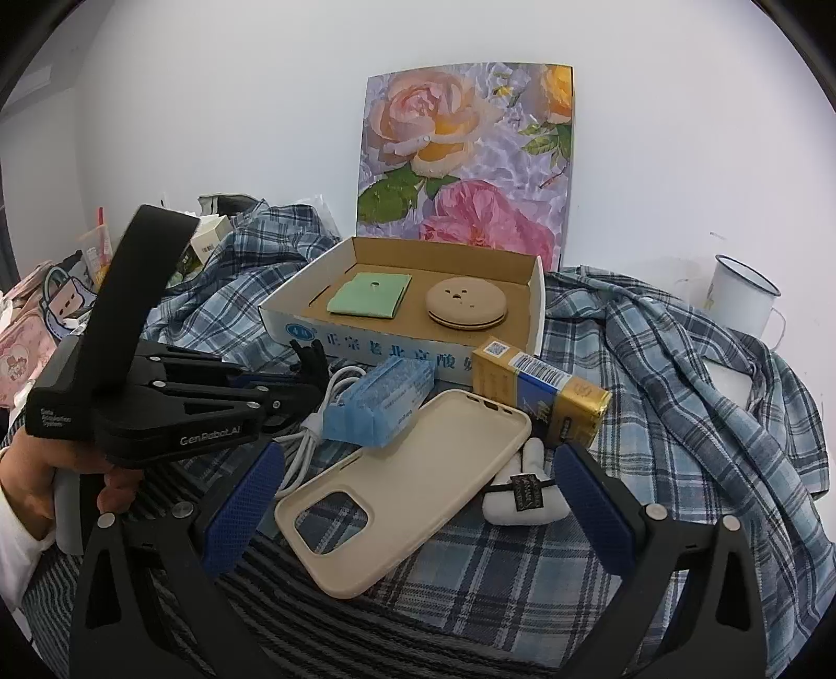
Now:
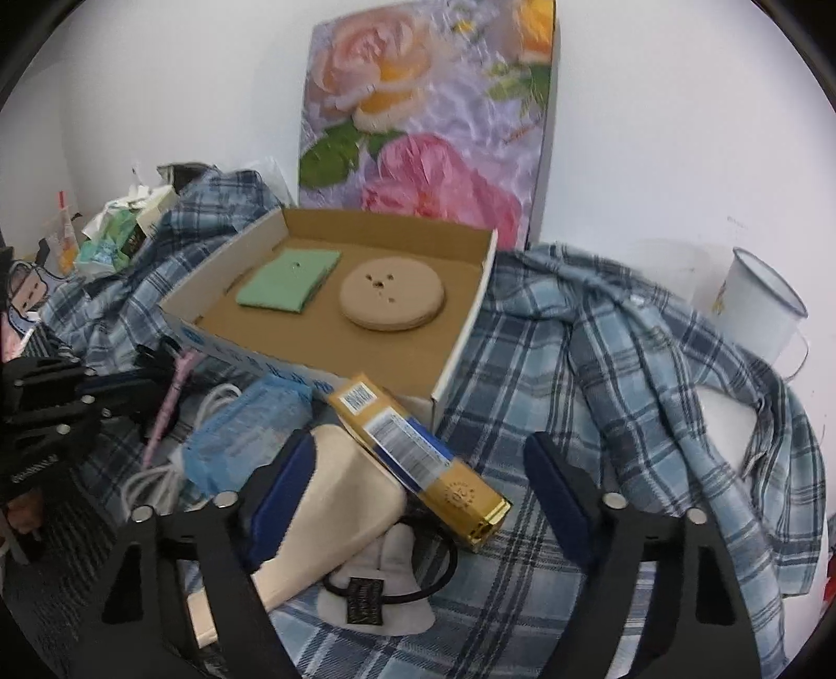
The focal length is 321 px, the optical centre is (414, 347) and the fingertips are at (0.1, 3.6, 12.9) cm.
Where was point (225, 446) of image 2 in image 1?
[382, 398]
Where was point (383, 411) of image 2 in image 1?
[517, 354]
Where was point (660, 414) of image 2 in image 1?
[677, 371]
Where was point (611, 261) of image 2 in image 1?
[624, 276]
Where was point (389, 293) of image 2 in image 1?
[468, 301]
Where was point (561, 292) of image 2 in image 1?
[591, 299]
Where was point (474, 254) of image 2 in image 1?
[521, 276]
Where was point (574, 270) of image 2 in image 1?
[600, 281]
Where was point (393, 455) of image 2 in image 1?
[534, 375]
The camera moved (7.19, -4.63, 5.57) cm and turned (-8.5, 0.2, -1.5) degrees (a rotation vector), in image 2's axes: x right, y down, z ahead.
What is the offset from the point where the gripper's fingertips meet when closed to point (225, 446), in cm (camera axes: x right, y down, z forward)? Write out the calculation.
Same point in image 1: (382, 398)
Lens distortion: too large to triangulate
Depth ≈ 13.3 cm
Right of the camera ≈ -9.3 cm
Down from the camera ≈ 4.9 cm
From the fingertips = (right, down, depth) − fingertips = (-9.3, 4.9, 13.3) − (0.1, 3.6, 12.9) = (-9.4, 1.3, 0.4) cm
Between the fingers? no
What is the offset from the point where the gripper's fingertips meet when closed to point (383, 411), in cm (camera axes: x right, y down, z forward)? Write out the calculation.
Same point in image 1: (517, 354)
Lens distortion: small
With the camera's turn undone = (517, 354) rotated by (8.5, -0.2, 1.5) degrees = (517, 309)
Parallax in x = 517 − 383 = 134 px
Pixels from centre = 517 − 414 = 103 px
Depth = (focal length × move right − pixels from centre × move ahead) ÷ parallax = (321 × 7.19 − 103 × 5.57) ÷ 134 = (2307.99 − 573.71) ÷ 134 = 1734.28 ÷ 134 = 12.9 cm
Right of the camera = (x − centre x) × depth ÷ focal length = (383 − 414) × 12.9 ÷ 321 = -1.2 cm
Down from the camera = (y − centre y) × depth ÷ focal length = (411 − 347) × 12.9 ÷ 321 = 2.6 cm
From the fingertips = (right, down, depth) − fingertips = (-1.2, 2.6, 12.9) − (0.1, 3.6, 12.9) = (-1.3, -1.0, 0.0) cm
Between the fingers? yes
